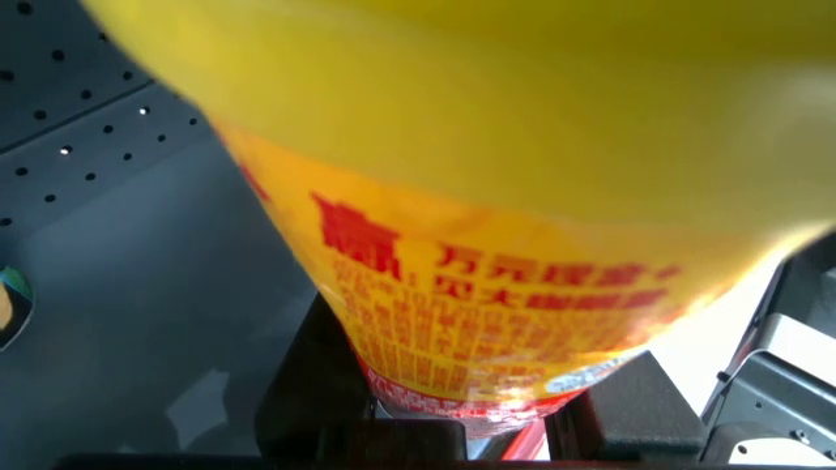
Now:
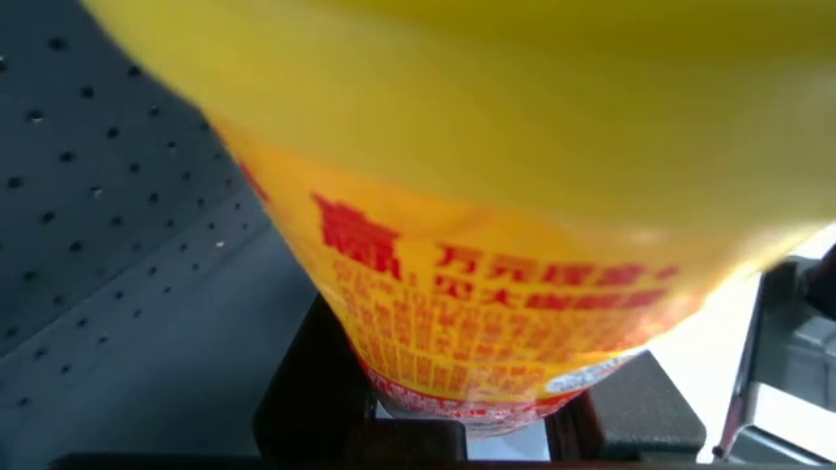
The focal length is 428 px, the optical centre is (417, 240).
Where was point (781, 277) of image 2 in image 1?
hidden
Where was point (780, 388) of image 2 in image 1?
[801, 320]
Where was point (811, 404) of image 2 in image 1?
[828, 336]
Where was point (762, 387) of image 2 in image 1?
[782, 317]
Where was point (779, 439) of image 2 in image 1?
[790, 367]
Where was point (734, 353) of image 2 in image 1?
[758, 285]
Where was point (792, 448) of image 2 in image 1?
[801, 376]
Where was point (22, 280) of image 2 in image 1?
[50, 59]
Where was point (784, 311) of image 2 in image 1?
[818, 251]
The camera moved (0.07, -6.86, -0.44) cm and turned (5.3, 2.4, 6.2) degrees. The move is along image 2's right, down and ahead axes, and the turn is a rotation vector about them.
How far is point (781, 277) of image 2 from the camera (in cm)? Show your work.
In image 1: hidden, so can't triangulate
Depth ≈ 48.8 cm
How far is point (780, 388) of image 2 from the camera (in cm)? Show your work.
In image 1: (801, 320)
Lens distortion: small
With the camera's turn undone = (801, 320) rotated by (-5.3, -2.4, -6.2) degrees = (784, 317)
Parallax in y = 317 - 388 = -71 px
Pixels from centre = 317 - 240 = 77 px
Depth = (focal length × move down - pixels from centre × move ahead) / parallax = (428 × (-6.86) - 77 × (-0.44)) / (-71) = (-2936.08 - (-33.88)) / (-71) = -2902.2 / (-71) = 40.9 cm
